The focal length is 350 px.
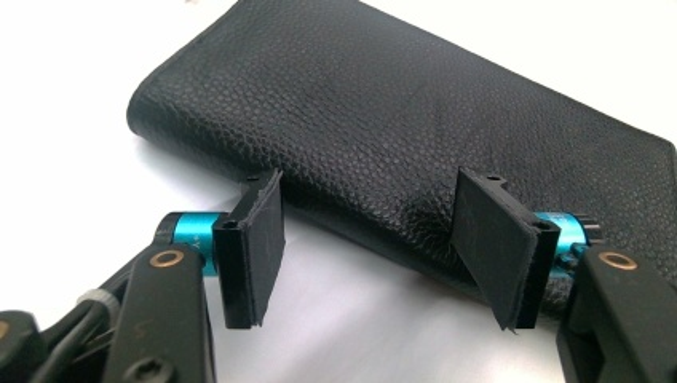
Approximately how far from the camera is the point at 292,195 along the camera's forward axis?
113 mm

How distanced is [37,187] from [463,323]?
17.1 cm

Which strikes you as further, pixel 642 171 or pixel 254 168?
pixel 642 171

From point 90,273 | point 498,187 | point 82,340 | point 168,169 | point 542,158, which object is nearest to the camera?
point 82,340

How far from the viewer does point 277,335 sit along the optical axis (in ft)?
0.40

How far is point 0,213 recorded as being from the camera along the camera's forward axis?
0.12m

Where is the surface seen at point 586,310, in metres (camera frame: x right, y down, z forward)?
(0.047, 0.022, 0.065)

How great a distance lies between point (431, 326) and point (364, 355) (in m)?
0.03

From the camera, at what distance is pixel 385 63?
164mm

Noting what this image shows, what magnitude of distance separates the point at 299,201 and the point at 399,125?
0.06m

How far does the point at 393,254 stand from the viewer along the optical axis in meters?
0.12

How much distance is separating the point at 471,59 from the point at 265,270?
0.533 feet

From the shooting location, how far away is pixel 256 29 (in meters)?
0.15

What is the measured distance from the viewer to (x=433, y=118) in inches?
6.13

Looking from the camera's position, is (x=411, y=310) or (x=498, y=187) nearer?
(x=498, y=187)

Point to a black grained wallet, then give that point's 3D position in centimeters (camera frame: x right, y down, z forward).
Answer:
(415, 102), at (3.5, -4.0, 15.8)

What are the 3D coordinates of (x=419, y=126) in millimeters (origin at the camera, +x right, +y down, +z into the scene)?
(35, -28, 149)

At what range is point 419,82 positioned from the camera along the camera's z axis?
0.542 feet
